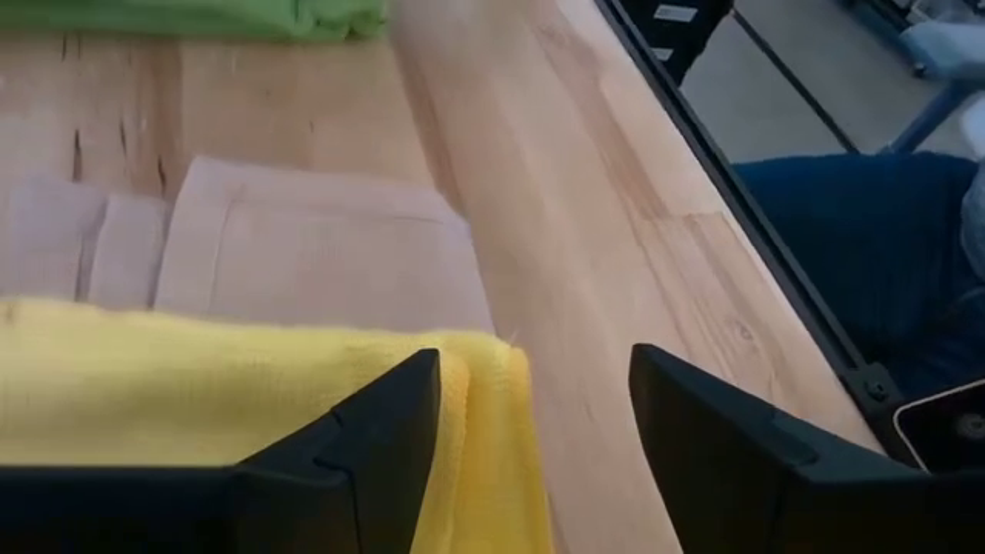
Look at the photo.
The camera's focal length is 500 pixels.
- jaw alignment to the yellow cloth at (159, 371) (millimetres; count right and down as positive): [-93, 7]
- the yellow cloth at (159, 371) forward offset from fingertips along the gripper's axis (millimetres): 9
